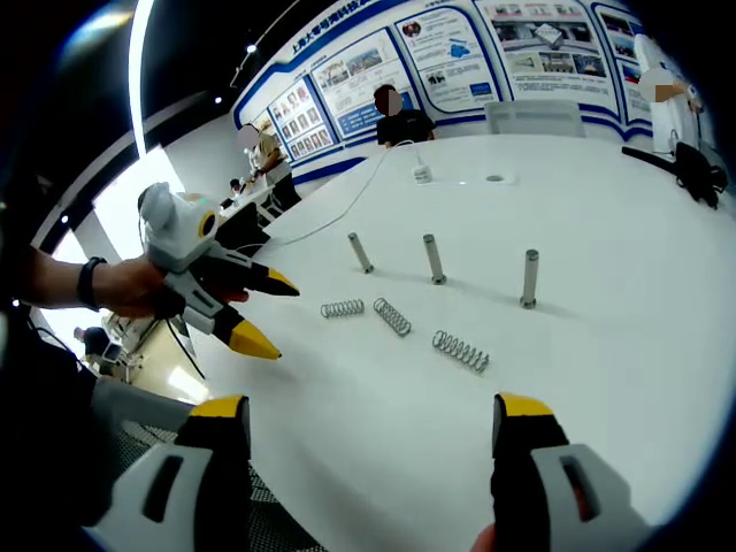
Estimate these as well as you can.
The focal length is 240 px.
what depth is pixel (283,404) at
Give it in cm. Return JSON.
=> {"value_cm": 20.7}
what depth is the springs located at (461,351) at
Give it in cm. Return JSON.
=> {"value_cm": 18.1}
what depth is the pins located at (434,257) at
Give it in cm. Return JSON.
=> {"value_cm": 23.9}
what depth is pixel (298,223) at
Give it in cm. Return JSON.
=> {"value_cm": 63.0}
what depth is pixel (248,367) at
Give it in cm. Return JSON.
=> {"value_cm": 26.6}
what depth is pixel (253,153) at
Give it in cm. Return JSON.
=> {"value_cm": 189.7}
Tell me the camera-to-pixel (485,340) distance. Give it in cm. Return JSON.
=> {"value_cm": 18.6}
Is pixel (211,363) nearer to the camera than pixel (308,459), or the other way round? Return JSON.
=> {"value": "pixel (308,459)"}
